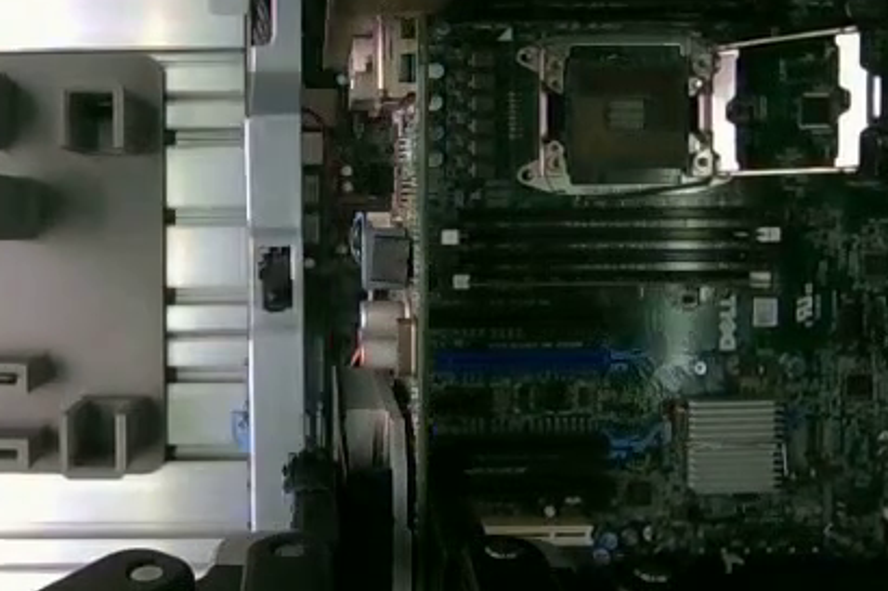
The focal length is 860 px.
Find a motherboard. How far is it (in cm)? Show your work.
Pixel: (668, 228)
Opposite edges: (659, 25), (677, 553)
Size in the image = √((677 - 659)² + (553 - 25)²) = 528 px
Real size ≈ 25.3 cm
Distance = focal length · real size / size in the image = 860 · 25.3 / 528 = 41.2 cm
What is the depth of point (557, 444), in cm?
40.7
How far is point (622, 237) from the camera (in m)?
0.40
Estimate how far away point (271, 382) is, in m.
0.26
